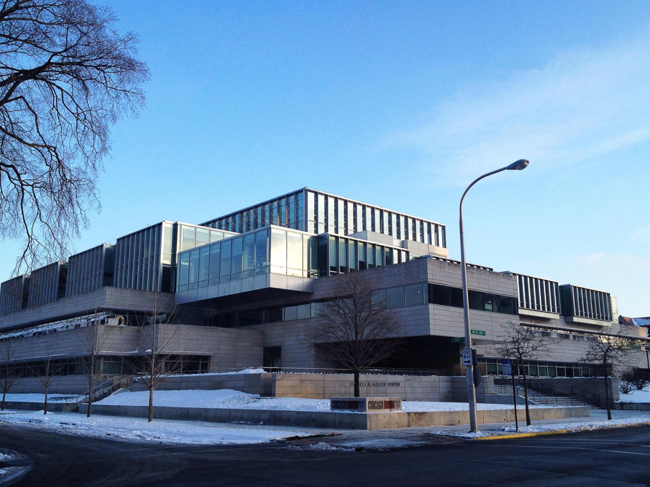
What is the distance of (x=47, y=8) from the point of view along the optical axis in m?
10.6

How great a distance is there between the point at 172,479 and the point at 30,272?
4597 millimetres

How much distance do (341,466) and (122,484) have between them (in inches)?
186

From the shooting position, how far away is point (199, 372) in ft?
168

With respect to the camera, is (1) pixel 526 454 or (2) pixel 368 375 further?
(2) pixel 368 375

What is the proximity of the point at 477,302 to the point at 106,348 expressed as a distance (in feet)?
106

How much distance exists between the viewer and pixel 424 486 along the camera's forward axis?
9785 millimetres

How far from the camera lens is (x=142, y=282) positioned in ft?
220

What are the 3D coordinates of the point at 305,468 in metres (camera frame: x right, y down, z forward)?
(-0.41, 4.75, 12.29)

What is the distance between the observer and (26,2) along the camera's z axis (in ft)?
33.7

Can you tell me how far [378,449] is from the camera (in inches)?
650

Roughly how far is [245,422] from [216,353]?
94.7ft

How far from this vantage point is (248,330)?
57.8 meters

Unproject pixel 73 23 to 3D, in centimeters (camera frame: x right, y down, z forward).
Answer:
(-466, -408, 1075)

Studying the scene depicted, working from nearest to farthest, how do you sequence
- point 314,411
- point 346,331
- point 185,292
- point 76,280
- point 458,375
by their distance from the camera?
point 314,411
point 346,331
point 458,375
point 185,292
point 76,280

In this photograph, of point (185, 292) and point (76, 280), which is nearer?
point (185, 292)

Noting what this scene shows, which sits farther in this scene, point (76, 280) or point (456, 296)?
point (76, 280)

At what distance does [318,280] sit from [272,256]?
4.97 m

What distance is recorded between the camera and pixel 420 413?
24935 mm

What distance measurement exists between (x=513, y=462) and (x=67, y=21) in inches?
510

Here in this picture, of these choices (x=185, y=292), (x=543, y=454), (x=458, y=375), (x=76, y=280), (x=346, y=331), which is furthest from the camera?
(x=76, y=280)

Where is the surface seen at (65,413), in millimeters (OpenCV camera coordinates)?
(-16710, 10945, 37381)

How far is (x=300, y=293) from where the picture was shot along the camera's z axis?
181 feet
